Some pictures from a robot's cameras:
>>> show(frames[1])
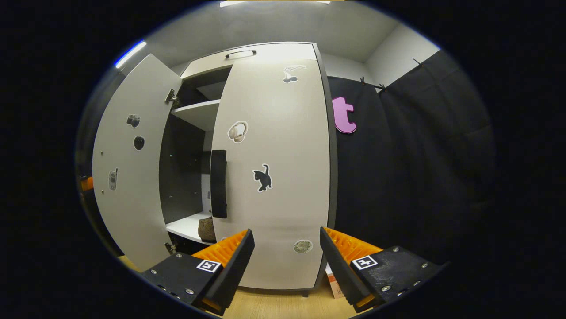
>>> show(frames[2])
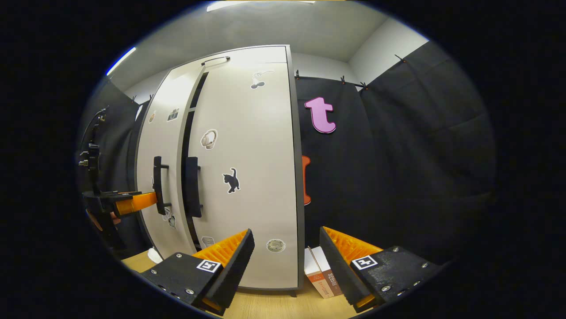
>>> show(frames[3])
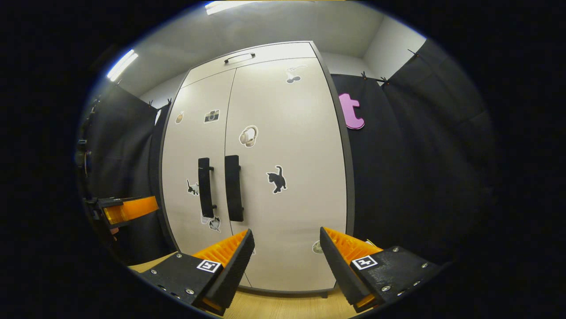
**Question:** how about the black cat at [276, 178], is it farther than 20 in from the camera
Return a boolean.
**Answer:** false

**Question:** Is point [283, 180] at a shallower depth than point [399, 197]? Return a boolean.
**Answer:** true

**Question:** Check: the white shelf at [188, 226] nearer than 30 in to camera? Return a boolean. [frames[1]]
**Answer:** true

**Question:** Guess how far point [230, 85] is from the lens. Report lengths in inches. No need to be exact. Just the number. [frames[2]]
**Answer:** 12

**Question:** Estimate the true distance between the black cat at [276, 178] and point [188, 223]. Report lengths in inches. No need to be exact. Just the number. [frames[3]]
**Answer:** 12

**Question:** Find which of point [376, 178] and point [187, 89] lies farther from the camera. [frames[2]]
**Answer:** point [376, 178]

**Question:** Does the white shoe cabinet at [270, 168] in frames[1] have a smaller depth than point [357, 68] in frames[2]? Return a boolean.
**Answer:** true

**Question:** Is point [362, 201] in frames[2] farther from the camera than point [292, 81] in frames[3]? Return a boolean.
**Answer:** true

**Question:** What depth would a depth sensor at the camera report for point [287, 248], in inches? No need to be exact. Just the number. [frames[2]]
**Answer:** 11

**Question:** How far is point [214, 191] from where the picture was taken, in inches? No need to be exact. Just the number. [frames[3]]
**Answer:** 12

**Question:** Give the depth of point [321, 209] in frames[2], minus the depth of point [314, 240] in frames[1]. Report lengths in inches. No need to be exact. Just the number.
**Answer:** 18

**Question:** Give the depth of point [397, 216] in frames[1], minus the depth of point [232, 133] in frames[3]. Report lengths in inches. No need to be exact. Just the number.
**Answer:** 11

